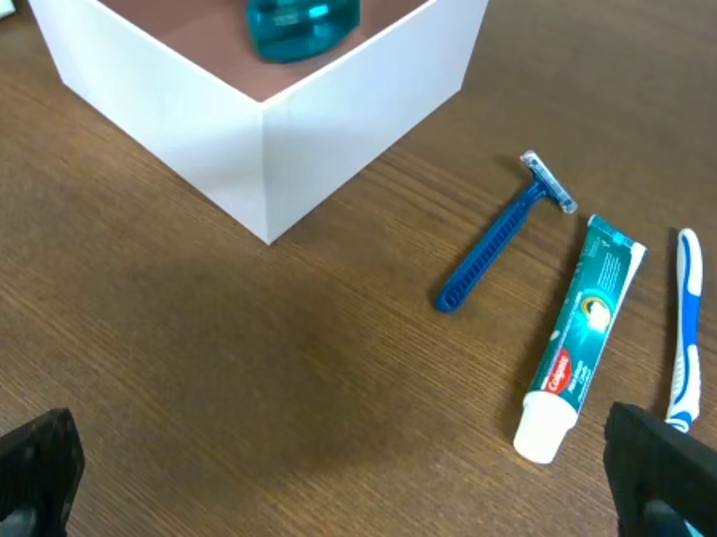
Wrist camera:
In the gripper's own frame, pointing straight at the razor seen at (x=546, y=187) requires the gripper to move down.
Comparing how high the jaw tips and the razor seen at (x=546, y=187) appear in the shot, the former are lower.
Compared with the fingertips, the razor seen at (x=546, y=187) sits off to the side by 126 mm right.
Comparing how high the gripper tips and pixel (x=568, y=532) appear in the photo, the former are higher.
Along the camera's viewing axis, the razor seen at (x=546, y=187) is 305 mm out.
